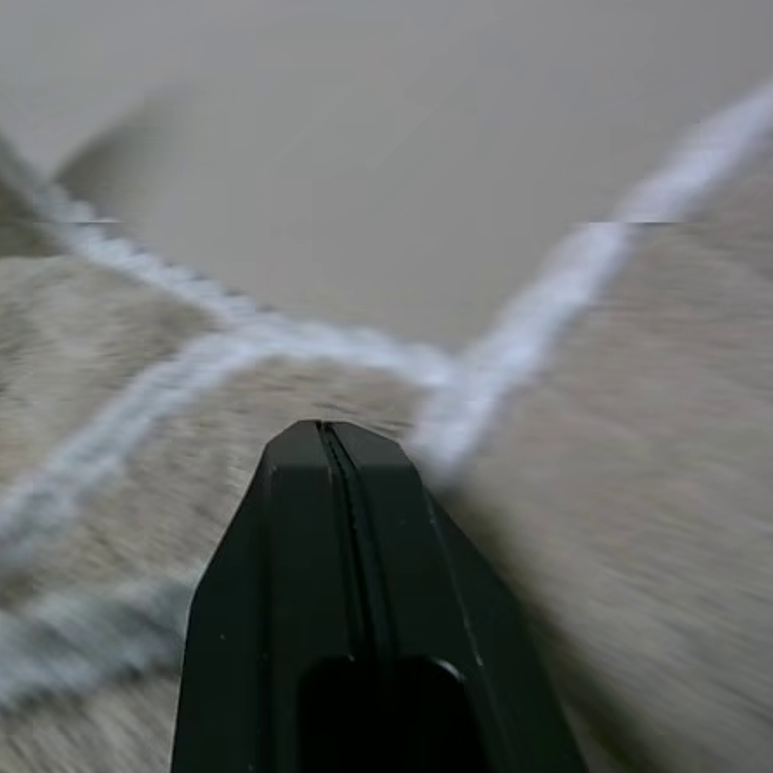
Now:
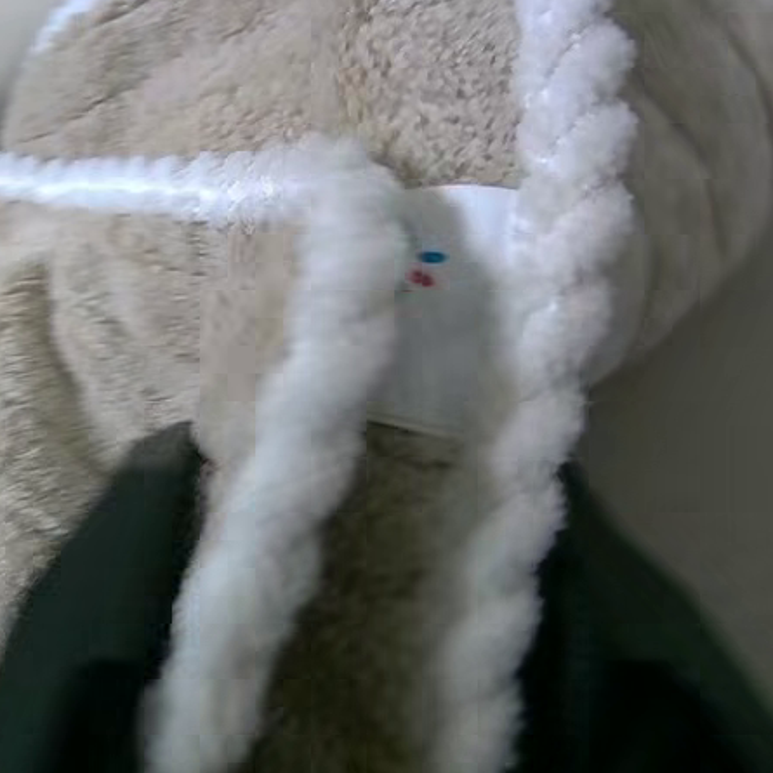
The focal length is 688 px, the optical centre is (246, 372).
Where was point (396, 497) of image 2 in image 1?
moved
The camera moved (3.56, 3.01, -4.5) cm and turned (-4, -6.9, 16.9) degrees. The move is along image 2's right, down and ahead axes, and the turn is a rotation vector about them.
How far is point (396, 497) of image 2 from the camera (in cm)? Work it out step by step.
In image 1: it moved, so can't triangulate
Depth ≈ 6.6 cm
